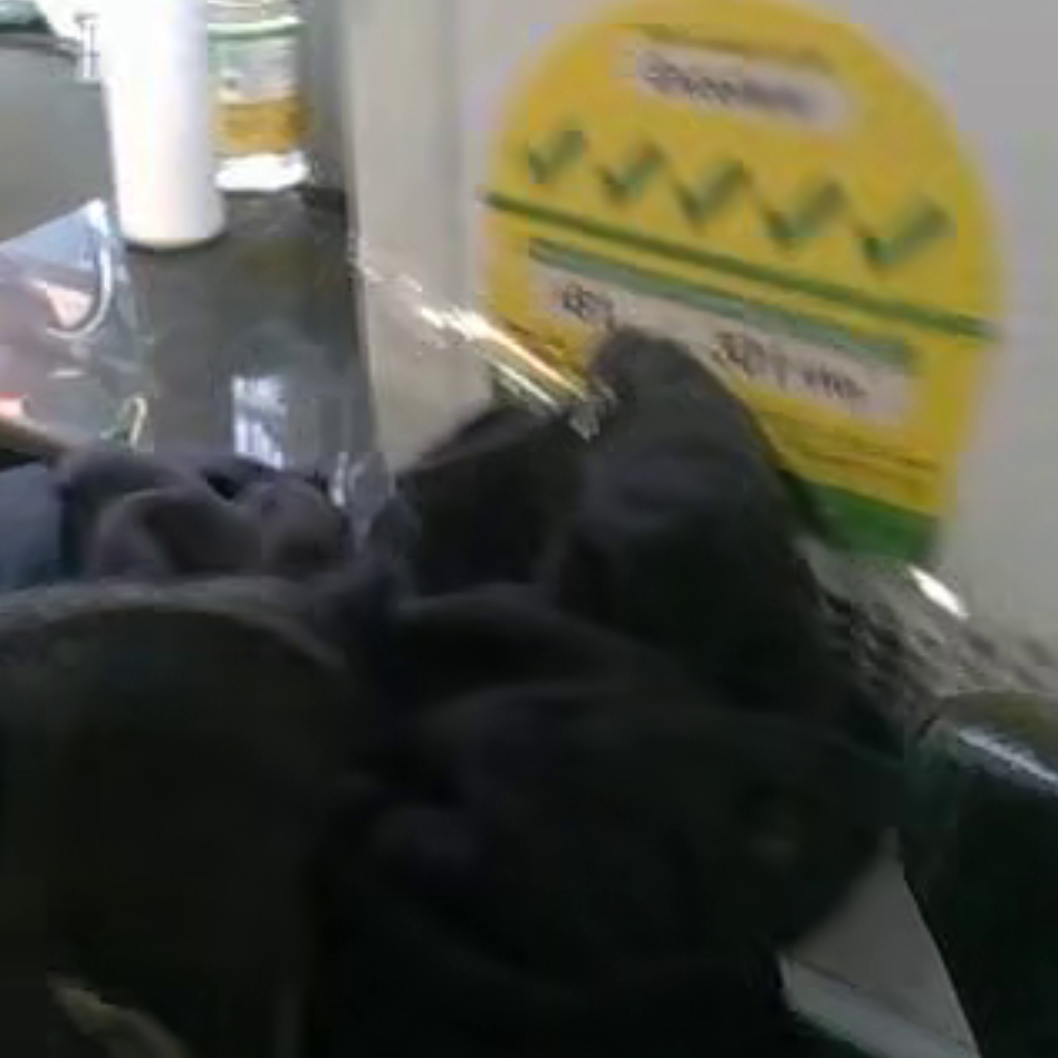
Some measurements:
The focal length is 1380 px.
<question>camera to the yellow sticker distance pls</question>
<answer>7.9 inches</answer>
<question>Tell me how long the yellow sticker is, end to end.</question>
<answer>3.3 inches</answer>
